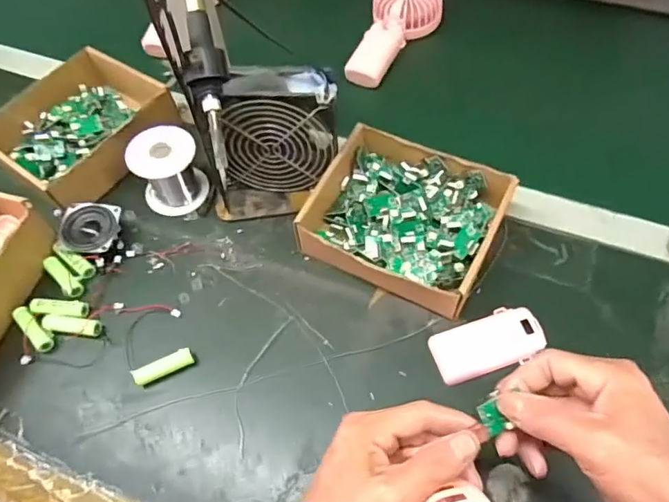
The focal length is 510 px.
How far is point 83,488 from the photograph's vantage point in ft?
1.298

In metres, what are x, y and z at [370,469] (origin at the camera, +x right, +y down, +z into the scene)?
(0.021, 0.126, 0.291)

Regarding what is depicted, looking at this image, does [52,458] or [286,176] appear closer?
[52,458]

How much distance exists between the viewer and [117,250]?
0.500m

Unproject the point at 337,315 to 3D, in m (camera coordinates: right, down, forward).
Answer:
(0.003, 0.058, 0.461)

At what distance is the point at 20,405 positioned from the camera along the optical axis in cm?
43.2

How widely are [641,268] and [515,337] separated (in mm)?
142

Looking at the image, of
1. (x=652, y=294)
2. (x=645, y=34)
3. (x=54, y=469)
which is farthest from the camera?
(x=645, y=34)

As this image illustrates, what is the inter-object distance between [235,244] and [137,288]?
10.0 centimetres

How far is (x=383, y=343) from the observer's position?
17.65 inches

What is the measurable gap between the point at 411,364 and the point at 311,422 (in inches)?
3.87

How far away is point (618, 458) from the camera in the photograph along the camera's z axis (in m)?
0.260

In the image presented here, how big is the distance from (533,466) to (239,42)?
2.395 ft

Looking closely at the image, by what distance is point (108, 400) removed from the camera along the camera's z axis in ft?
1.421

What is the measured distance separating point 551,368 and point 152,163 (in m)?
0.386

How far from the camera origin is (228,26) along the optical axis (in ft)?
2.613

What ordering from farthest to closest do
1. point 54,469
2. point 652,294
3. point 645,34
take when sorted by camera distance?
point 645,34, point 652,294, point 54,469

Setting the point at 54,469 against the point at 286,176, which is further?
the point at 286,176

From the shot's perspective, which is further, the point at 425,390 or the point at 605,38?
the point at 605,38

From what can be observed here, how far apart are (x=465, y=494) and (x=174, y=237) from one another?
1.179 ft

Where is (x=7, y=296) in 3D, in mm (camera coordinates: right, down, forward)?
(-293, 41, 462)

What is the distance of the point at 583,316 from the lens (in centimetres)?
45.2

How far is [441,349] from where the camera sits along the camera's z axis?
0.439 meters
